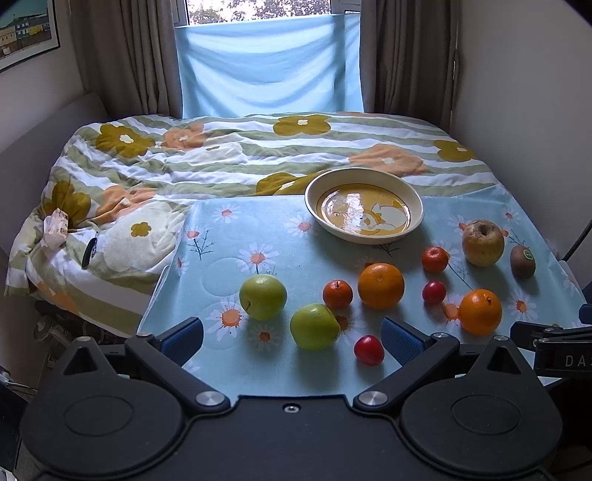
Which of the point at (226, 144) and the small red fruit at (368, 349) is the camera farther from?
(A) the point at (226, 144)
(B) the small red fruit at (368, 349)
A
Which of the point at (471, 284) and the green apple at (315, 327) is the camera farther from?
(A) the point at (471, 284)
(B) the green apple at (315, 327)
A
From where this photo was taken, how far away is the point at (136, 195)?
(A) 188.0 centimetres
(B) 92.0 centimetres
B
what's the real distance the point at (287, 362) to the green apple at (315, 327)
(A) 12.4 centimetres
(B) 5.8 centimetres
B
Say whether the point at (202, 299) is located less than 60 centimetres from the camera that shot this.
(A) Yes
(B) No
A
